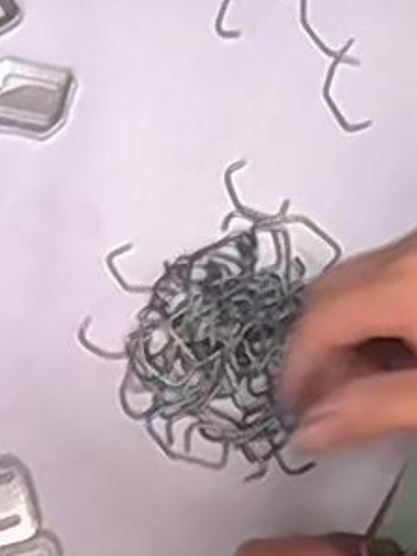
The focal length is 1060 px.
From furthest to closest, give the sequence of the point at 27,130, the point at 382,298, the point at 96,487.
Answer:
the point at 27,130 > the point at 96,487 > the point at 382,298

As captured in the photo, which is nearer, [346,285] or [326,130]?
[346,285]

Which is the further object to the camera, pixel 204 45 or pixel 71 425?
pixel 204 45

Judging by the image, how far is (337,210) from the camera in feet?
1.56

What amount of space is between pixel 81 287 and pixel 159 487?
9.5 cm

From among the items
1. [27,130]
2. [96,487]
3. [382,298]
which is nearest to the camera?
[382,298]

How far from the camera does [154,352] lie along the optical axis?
458 millimetres

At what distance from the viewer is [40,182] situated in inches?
19.13

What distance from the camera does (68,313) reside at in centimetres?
46.7

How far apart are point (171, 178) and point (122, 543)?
0.538 feet

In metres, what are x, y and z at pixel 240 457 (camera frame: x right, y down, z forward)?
(0.013, 0.076, 0.445)

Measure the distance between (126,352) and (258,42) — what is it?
0.528 feet

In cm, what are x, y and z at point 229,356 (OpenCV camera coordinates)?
(0.9, 3.4, 45.1)

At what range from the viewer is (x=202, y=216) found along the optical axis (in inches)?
18.83

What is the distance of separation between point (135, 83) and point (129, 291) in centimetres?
10.2

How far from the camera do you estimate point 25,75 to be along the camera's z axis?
19.61 inches

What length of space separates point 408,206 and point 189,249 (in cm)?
10.0

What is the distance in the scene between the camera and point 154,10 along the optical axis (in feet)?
1.67

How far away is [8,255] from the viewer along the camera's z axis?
1.562 ft

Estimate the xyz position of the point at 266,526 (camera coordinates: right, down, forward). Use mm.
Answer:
(24, 103, 437)

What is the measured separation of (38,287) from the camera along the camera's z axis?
471 mm

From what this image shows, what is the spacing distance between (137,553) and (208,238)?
0.14 metres
